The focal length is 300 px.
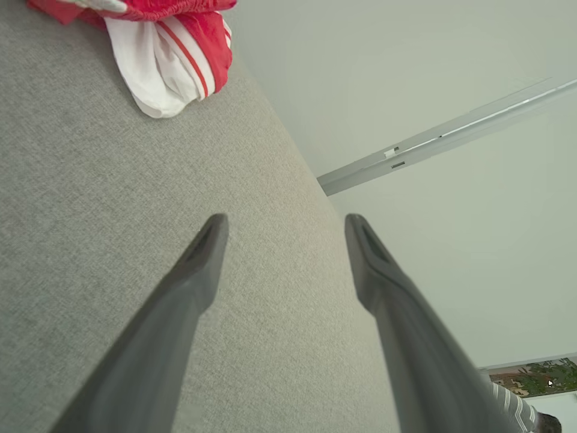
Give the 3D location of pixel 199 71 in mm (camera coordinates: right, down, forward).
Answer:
(-69, -112, 220)

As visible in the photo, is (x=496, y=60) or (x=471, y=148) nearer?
(x=496, y=60)

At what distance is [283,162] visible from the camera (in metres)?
0.385

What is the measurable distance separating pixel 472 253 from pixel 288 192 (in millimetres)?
841

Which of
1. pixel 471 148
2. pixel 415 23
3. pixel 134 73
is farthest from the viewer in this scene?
pixel 471 148

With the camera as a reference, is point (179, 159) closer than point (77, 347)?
No

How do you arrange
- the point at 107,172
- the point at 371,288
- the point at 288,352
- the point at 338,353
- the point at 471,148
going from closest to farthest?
the point at 371,288
the point at 107,172
the point at 288,352
the point at 338,353
the point at 471,148

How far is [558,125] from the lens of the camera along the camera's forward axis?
0.676m

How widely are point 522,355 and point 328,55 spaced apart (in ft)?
4.610

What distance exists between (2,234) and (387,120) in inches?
29.80

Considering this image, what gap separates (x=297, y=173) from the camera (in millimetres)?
417

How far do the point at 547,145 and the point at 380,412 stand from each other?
2.431 feet

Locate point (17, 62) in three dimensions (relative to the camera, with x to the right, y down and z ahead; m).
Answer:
(-0.142, -0.081, 0.139)

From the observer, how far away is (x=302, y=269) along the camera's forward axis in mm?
323

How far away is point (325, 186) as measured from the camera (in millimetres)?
873

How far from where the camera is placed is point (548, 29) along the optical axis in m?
0.558

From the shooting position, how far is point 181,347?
0.067 metres

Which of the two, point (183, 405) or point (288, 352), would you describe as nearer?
point (183, 405)

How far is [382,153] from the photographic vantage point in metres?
0.790

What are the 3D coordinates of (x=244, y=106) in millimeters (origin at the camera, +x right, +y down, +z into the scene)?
(-52, -132, 344)

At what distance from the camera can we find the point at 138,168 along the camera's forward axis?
0.184 meters

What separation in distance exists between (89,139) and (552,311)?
143.7 cm

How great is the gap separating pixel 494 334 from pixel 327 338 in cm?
118.3
